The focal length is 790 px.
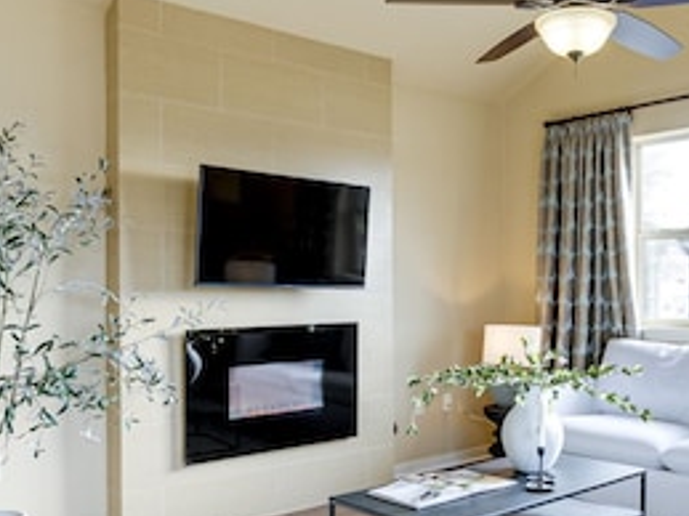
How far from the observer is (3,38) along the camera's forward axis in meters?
4.00

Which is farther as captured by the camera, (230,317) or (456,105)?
(456,105)

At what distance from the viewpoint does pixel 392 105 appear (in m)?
5.33

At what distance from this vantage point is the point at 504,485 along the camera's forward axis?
2921mm

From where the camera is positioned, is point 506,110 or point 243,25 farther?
point 506,110

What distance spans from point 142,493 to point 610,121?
3614mm

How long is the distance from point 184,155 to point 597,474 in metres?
2.60

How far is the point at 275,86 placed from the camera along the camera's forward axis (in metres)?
4.66

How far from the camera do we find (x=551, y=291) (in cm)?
542

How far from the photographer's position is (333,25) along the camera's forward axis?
4.78m

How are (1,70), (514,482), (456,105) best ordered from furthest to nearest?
(456,105), (1,70), (514,482)

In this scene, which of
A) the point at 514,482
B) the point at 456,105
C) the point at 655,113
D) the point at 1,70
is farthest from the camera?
the point at 456,105

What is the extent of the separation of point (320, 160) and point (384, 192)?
506 millimetres

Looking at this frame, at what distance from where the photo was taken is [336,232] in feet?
15.5

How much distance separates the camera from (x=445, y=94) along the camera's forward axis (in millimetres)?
5775

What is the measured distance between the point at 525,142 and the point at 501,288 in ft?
3.61

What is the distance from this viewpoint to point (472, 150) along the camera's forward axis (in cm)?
592

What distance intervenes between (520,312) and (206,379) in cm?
257

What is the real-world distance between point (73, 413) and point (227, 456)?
0.79 meters

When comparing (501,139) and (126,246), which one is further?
(501,139)

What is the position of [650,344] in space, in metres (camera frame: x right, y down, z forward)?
(1.88, 0.53, 4.63)

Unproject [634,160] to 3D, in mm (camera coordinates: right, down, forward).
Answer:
(1945, -647, 5164)

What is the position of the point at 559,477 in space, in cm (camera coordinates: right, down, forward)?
(86, 88, 303)
